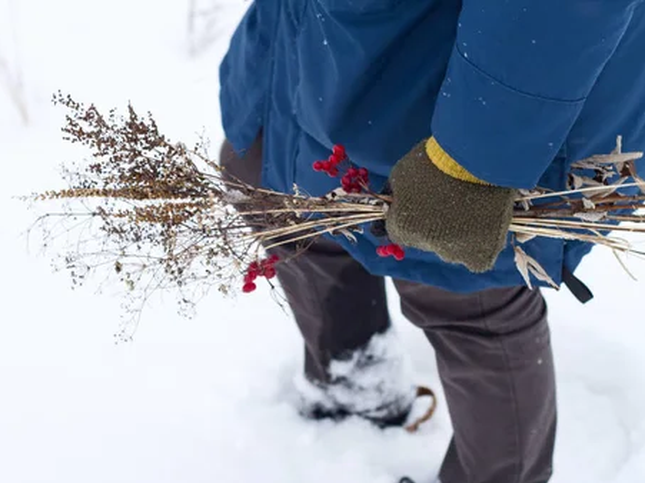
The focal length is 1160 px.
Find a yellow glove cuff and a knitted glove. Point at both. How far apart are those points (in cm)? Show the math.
Yellow glove cuff: at (449, 163), depth ≈ 113.1 cm
Knitted glove: at (448, 209), depth ≈ 114.0 cm
Offset across the image ≈ 4.4 cm
Depth offset = 114.0 - 113.1 = 0.9 cm
Straight-line distance = sqrt(offset across the image^2 + depth offset^2) = sqrt(4.4^2 + 0.9^2) = 4.5 cm
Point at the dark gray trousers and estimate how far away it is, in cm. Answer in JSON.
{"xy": [465, 359], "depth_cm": 138.9}
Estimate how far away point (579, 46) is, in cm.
102.4
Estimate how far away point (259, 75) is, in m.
1.370
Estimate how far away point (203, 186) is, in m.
1.249
